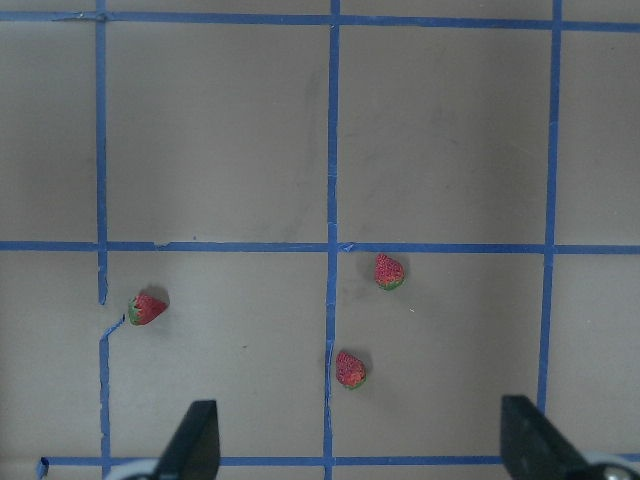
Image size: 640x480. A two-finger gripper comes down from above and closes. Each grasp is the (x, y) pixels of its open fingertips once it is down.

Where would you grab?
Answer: [[371, 291], [402, 253]]

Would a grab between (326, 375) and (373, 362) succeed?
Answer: Yes

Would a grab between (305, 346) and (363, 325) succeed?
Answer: No

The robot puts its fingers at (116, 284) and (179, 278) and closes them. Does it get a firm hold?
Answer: No

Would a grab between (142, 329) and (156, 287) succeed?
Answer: Yes

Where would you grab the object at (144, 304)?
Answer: [[135, 286], [161, 326]]

